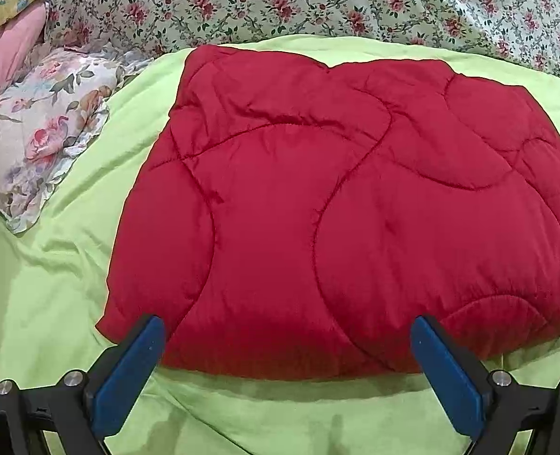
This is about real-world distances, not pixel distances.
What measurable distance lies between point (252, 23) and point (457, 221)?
1.683ft

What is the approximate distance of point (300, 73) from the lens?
24.3 cm

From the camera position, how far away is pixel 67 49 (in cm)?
41.0

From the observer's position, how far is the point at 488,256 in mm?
140

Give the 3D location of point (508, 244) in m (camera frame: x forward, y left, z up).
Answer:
(0.141, -0.143, -0.010)

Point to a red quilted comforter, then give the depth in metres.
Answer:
[348, 215], 0.163 metres

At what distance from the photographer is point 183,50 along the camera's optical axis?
47.1cm

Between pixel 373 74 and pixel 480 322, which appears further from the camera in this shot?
pixel 373 74

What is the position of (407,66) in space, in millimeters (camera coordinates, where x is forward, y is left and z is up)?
(249, -132, 169)

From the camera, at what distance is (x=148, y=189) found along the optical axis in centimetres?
19.2

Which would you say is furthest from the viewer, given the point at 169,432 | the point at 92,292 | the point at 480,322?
the point at 92,292

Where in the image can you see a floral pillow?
(35, 134)

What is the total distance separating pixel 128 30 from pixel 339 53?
43.2 centimetres

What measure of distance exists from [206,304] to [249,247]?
40mm

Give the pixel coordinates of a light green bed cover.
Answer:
(253, 441)

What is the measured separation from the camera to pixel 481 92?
0.751 feet

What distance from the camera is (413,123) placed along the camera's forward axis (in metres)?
0.203

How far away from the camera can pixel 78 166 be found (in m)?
0.362

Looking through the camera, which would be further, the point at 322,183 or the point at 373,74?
the point at 373,74

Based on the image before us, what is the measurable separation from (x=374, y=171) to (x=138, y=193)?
163 millimetres
